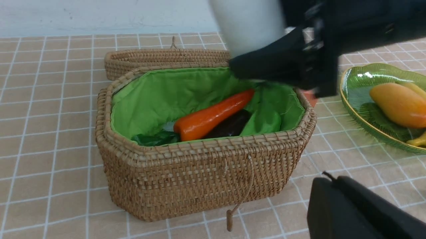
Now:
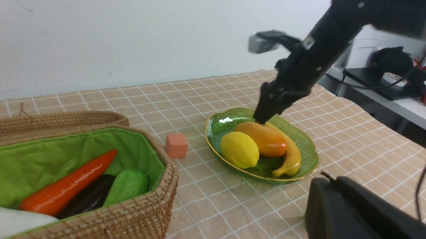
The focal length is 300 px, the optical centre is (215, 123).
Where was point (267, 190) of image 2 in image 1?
[403, 157]
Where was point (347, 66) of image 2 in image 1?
out of view
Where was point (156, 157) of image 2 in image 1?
[296, 99]
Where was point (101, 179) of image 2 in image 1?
[239, 113]
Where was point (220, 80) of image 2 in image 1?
hidden
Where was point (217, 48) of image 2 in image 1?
out of view
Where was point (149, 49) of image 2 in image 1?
out of view
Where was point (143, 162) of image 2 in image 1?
[281, 103]
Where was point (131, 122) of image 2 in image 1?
hidden
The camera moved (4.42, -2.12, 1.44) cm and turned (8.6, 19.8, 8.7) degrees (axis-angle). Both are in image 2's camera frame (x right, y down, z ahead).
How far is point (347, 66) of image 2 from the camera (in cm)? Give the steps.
In image 1: out of view, so can't triangulate
Depth by eye ≈ 147.8 cm
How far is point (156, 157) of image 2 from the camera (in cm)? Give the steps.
In image 1: (296, 99)
Lens distortion: small
With the camera's turn undone = (296, 99) rotated by (-8.6, -19.8, -8.7) degrees = (190, 141)
Shift in x = 190 − 156 = 34 px
Pixels from centre = 190 − 215 = -25 px
Depth = (focal length × move right − pixels from centre × move ahead) / shift = (300 × 4.42 − (-25) × 1.44) / 34 = (1326 − (-36)) / 34 = 1362 / 34 = 40.1 cm
